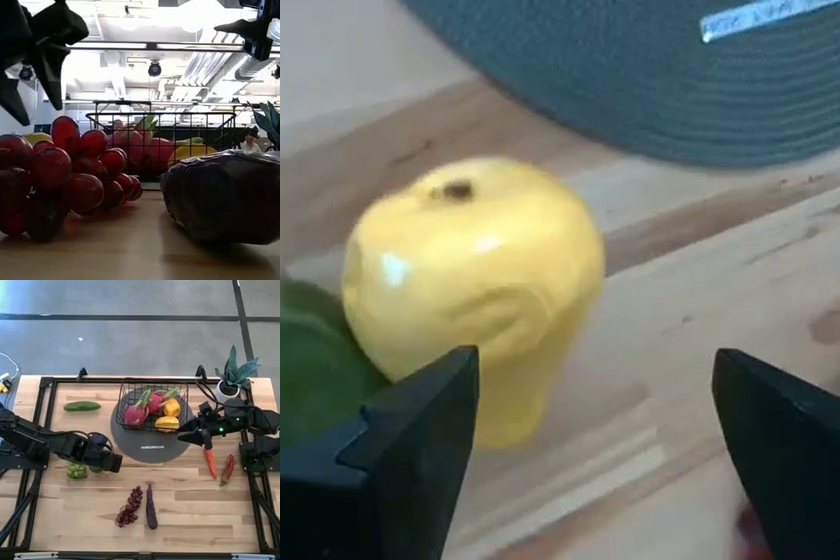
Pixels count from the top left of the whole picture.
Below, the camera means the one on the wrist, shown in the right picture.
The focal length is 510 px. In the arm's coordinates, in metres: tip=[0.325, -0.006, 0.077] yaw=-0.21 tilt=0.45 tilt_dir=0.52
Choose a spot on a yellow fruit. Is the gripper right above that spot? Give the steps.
Yellow fruit: at (473, 291)
Where the gripper would land: (552, 345)
Gap right in the picture ≈ -0.023 m
Gap up in the picture ≈ 0.017 m
Picture right, in the arm's axes = (cos(yaw), sin(yaw)) = (cos(-0.21), sin(-0.21)) = (0.978, -0.208)
Picture up, in the arm's axes = (-sin(yaw), cos(yaw)) = (0.208, 0.978)
Move = gap right × picture right + gap up × picture up = -0.023 × (0.978, -0.208) + 0.017 × (0.208, 0.978) = (-0.019, 0.021) m
Target = tip + move = (0.325, -0.006) + (-0.019, 0.021) = (0.306, 0.015) m
Distance to move = √((-0.019)² + 0.021²) = 0.028 m
Lined up (within 0.02 m)? 0.028 ≥ 0.02, so no
